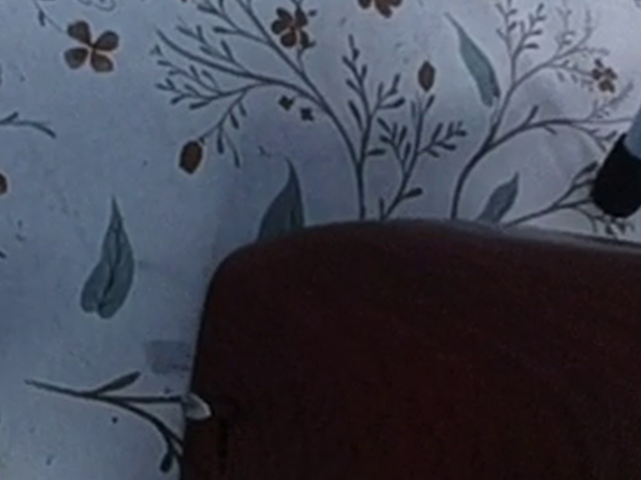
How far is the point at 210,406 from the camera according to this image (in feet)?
0.55

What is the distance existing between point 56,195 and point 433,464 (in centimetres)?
10.3

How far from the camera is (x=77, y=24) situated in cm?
17.9

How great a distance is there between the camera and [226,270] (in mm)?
180

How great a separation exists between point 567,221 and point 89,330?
160mm

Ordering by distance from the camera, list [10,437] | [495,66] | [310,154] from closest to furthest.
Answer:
1. [10,437]
2. [310,154]
3. [495,66]

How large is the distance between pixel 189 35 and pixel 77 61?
31mm

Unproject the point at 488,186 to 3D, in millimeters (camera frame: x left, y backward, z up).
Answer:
(-52, -239, 16)

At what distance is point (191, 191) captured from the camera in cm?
18.8

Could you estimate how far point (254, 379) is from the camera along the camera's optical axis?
0.502 feet

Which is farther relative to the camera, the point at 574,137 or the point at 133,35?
the point at 574,137

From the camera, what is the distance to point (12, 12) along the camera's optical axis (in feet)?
0.56

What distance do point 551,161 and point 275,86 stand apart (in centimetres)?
10.4

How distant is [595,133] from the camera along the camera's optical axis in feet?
0.90

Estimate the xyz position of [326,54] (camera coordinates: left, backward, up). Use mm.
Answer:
(-2, -217, 52)

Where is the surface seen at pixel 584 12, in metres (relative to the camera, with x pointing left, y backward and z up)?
(-0.103, -0.285, 0.085)

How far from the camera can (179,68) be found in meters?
0.19

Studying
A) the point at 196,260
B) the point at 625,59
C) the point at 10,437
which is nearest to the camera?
the point at 10,437

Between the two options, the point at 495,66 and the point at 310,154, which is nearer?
the point at 310,154

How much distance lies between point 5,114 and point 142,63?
37 mm

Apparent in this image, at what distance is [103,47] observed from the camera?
182mm

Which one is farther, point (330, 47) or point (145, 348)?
point (330, 47)

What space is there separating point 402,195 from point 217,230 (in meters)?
0.06
